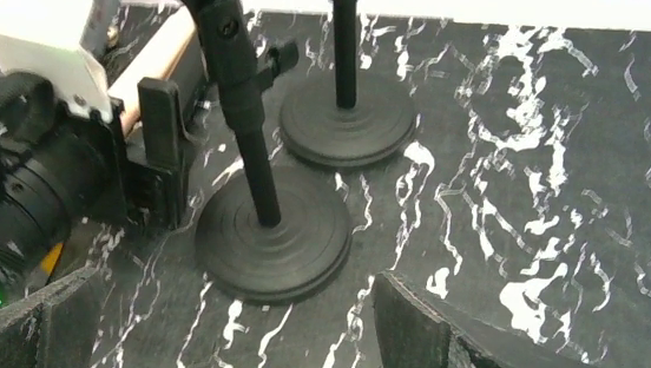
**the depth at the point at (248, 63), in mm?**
242 mm

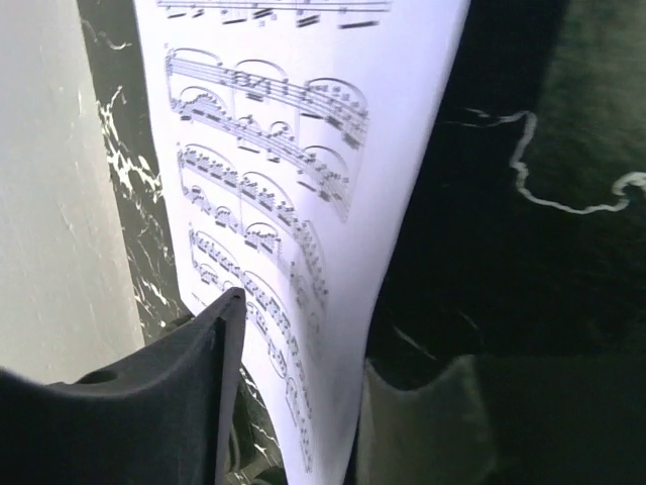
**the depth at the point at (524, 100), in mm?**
87 mm

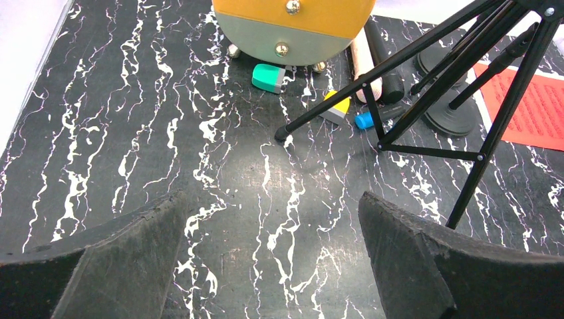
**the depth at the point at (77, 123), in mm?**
405 mm

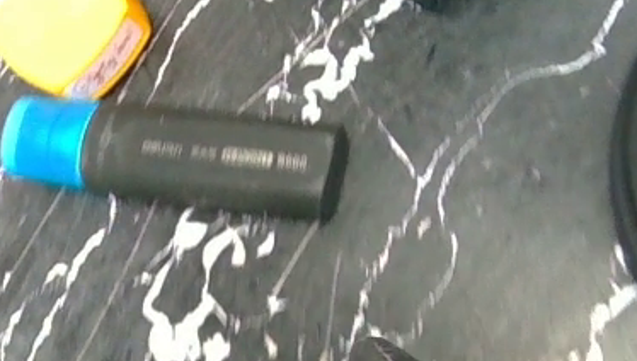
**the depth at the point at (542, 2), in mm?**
192 mm

